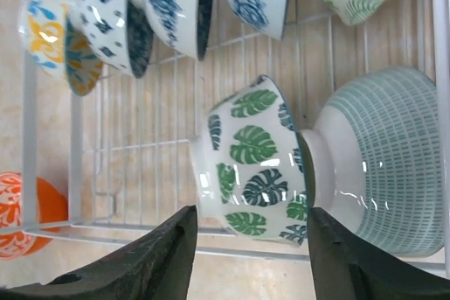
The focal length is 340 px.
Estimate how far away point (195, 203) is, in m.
0.38
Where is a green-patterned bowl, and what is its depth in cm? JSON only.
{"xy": [246, 156], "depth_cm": 18.9}
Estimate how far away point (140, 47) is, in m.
0.35
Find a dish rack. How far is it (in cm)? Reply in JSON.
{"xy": [134, 175], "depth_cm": 43.2}
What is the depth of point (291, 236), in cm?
20.7
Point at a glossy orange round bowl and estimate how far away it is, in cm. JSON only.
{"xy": [5, 246], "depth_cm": 46.7}
